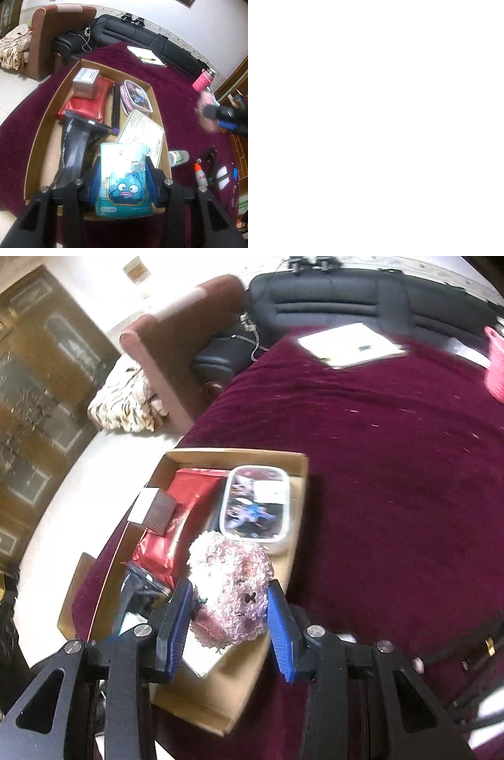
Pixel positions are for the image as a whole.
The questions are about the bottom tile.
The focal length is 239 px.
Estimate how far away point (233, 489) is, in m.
0.256
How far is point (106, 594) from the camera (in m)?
0.268
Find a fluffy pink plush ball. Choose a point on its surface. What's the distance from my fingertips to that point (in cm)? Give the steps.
Where the fingertips would meet: at (227, 589), depth ≈ 12.9 cm
Fluffy pink plush ball: at (230, 585), depth ≈ 10.1 cm
Forward = object depth − fingertip depth = 10.1 − 12.9 = -2.8 cm
Right of the fingertips ≈ 0.1 cm
Down from the fingertips ≈ -0.9 cm
Straight-line distance = √(forward² + right² + down²) = √((-2.8)² + 0.1² + (-0.9)²) = 2.9 cm
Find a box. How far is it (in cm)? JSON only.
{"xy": [230, 683], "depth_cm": 20.0}
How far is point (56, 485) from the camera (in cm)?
238.4
